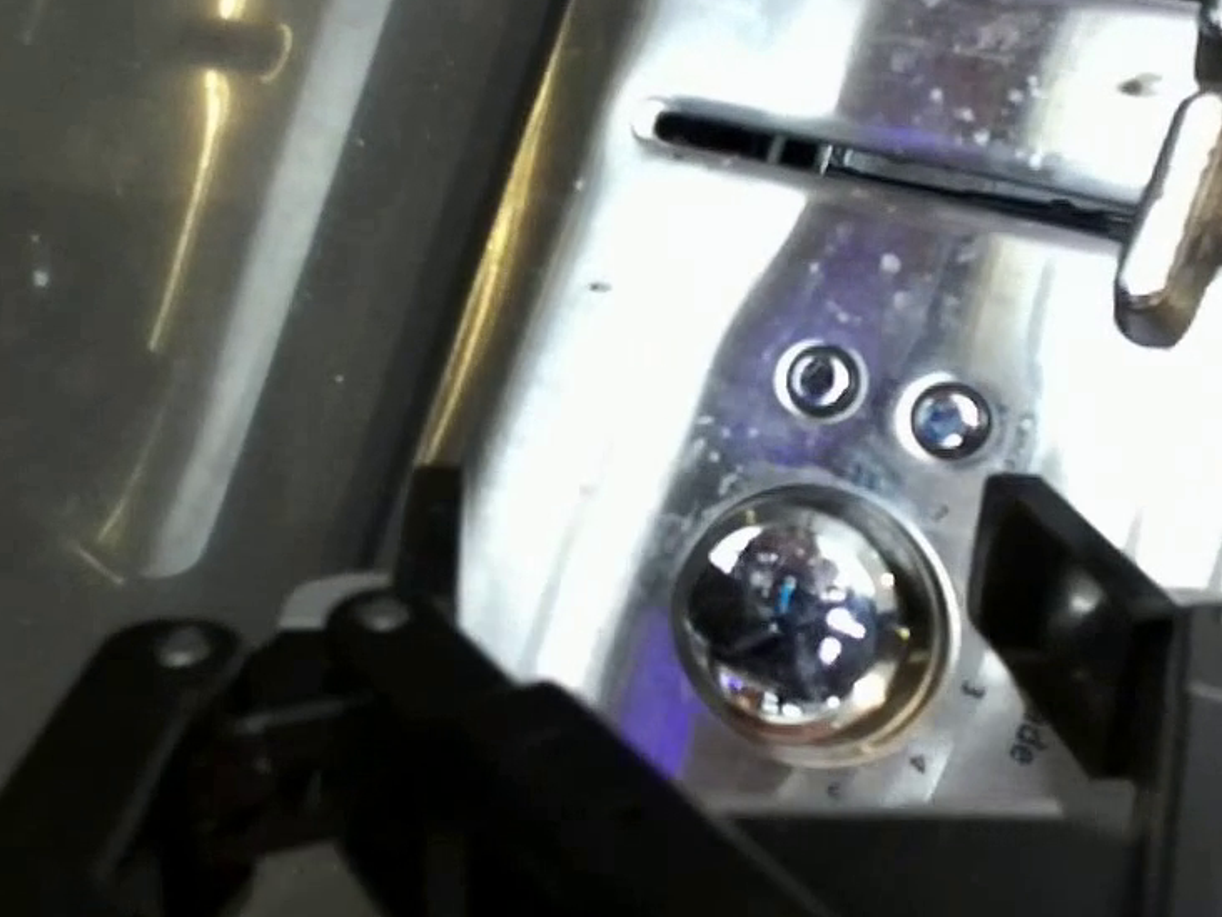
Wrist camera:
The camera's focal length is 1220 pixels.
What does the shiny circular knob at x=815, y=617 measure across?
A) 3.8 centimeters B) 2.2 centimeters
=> A) 3.8 centimeters
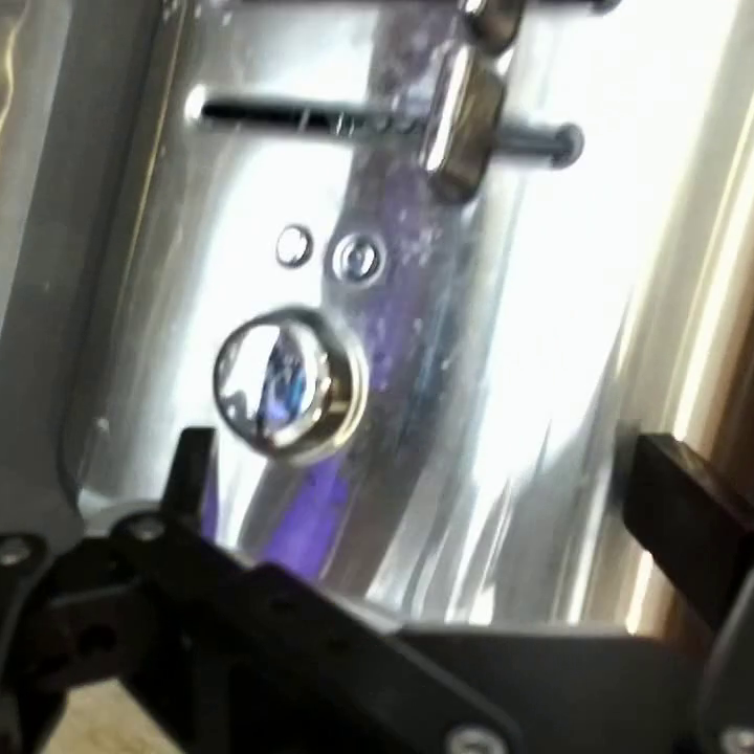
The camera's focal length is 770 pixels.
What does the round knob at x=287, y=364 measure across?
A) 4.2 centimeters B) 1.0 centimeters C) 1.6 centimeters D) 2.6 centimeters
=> A) 4.2 centimeters
